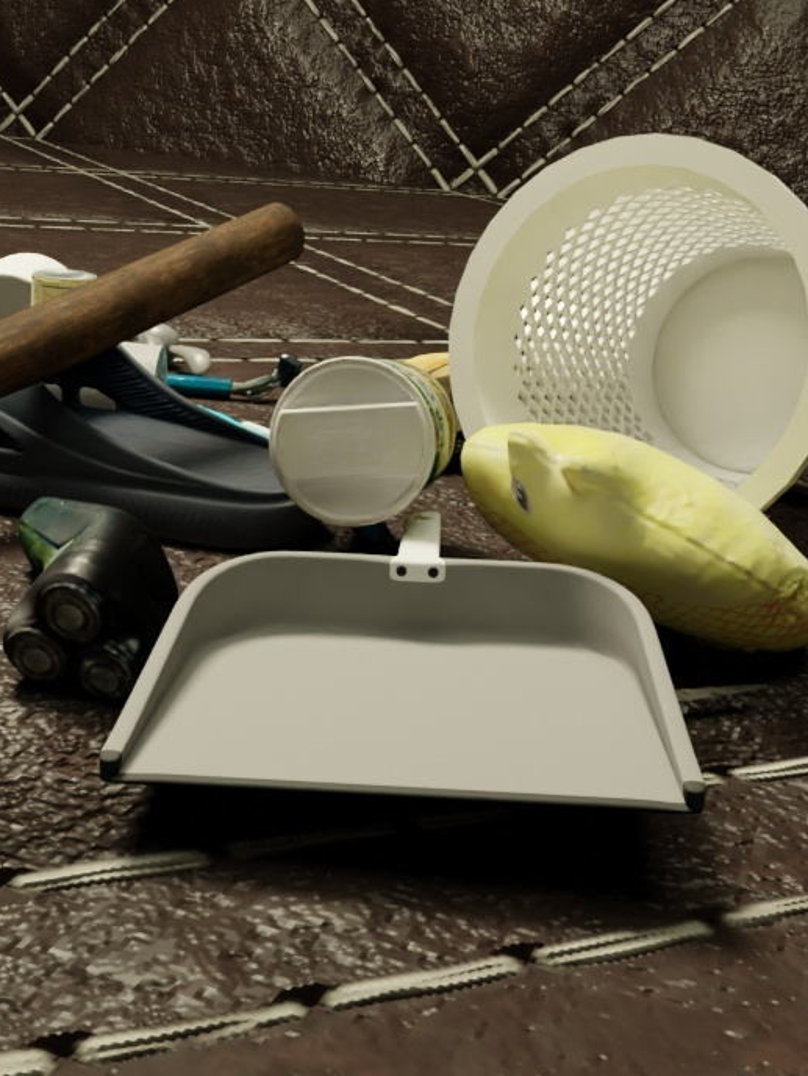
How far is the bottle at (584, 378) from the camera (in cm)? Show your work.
Endpoints: (519, 379), (627, 391)
Physical size ≈ 7.4 cm
Apparent size = √((627 − 519)² + (391 − 379)²) = 109 px
Focal length ≈ 1430 px
Distance = focal length × physical size / apparent size = 1430 × 7.4 / 109 = 97.1 cm
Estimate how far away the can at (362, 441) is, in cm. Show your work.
Endpoints: (268, 443), (456, 441)
Physical size ≈ 8.1 cm
Apparent size = √((456 − 268)² + (443 − 441)²) = 188 px
Distance = focal length × physical size / apparent size = 1430 × 8.1 / 188 = 61.6 cm
